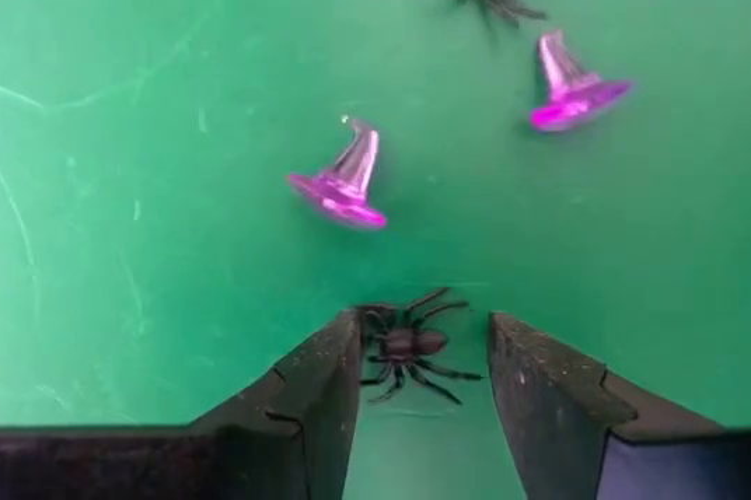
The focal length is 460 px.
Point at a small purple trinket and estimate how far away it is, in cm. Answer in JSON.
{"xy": [583, 95], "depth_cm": 10.0}
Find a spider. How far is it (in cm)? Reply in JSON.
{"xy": [409, 341], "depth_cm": 10.5}
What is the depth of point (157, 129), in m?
0.098
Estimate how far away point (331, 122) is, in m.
0.100
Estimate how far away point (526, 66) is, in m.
0.101
